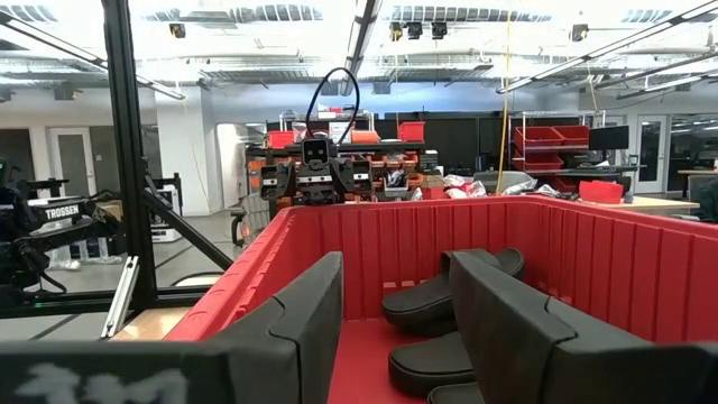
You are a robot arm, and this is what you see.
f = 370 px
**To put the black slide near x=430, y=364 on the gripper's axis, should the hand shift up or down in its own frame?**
down

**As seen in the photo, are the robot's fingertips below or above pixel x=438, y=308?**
above

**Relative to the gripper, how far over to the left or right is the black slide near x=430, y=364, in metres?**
0.070 metres to the right

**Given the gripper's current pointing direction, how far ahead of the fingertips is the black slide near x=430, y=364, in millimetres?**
236 millimetres

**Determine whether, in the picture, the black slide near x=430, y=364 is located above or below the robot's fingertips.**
below

